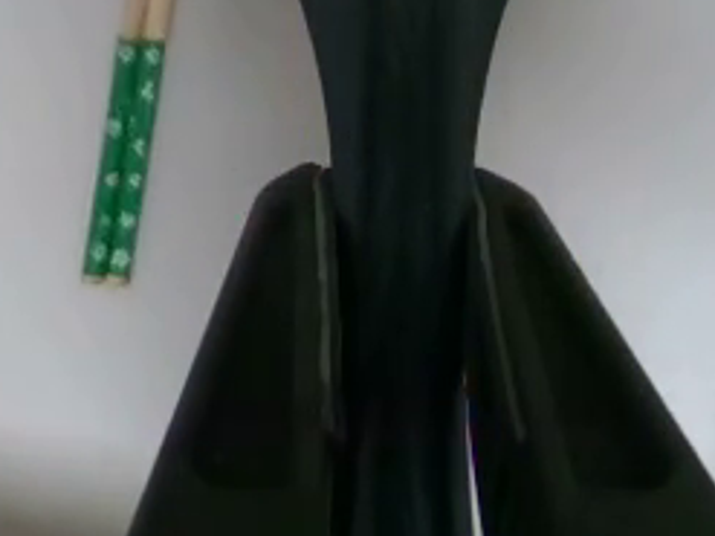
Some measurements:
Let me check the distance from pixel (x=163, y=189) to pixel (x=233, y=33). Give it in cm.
5.1

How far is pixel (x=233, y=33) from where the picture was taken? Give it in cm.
27.5

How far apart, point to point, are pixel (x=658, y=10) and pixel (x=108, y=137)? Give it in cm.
16.5

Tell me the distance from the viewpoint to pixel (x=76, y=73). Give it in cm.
27.7

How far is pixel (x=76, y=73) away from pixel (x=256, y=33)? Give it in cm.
5.6

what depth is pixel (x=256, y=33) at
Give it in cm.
27.4

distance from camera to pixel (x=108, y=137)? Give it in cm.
27.6

